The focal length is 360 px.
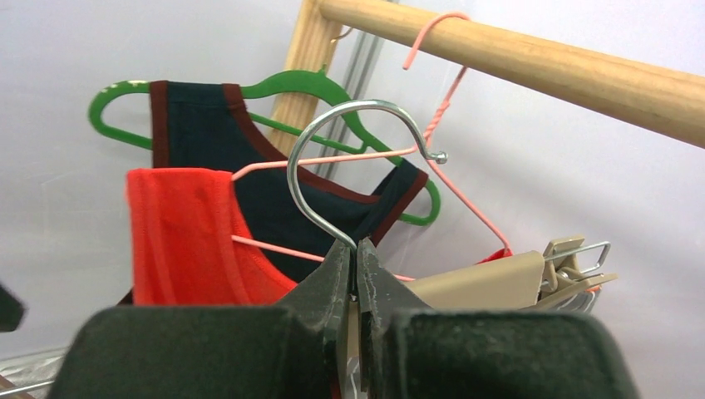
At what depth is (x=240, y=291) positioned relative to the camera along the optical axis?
0.31 meters

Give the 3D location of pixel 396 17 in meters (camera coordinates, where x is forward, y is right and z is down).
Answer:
(0.280, 0.032, -0.146)

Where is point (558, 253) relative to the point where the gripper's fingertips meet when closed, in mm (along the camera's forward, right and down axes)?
(33, 104, 8)

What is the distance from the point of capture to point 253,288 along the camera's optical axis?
0.32m

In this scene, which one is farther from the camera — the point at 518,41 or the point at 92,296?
the point at 92,296

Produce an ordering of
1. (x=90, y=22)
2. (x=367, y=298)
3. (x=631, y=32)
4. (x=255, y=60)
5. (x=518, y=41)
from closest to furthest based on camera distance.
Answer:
1. (x=367, y=298)
2. (x=518, y=41)
3. (x=631, y=32)
4. (x=90, y=22)
5. (x=255, y=60)

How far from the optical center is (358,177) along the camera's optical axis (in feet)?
1.88

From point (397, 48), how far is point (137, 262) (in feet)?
1.53

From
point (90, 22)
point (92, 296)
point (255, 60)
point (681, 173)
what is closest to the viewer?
point (681, 173)

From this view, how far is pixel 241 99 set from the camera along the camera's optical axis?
368 millimetres

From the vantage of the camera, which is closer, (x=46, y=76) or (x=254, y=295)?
(x=254, y=295)

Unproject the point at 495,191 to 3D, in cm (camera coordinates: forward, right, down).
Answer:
(42.9, 16.7, -1.5)

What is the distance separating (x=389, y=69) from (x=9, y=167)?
1.676 ft

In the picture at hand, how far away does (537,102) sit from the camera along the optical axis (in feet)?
1.31

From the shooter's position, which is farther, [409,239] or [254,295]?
[409,239]

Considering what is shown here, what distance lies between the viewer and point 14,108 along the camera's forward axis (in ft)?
1.28

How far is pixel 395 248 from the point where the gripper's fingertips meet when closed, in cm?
40.2

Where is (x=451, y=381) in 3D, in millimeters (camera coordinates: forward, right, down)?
(30, 8, 15)

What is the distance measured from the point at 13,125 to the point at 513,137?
0.56 metres

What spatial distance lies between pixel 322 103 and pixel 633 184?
0.35 meters

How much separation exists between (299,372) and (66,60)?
0.50 metres

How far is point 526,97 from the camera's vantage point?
408 mm

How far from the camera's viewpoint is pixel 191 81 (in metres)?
0.47

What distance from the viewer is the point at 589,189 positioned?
1.180 ft

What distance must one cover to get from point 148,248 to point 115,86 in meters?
0.19

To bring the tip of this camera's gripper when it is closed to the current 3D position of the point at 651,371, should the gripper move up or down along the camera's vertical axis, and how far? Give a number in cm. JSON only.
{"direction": "down", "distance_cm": 13.3}

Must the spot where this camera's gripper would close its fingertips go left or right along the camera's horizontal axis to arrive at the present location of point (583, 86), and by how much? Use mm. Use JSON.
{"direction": "right", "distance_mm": 121}
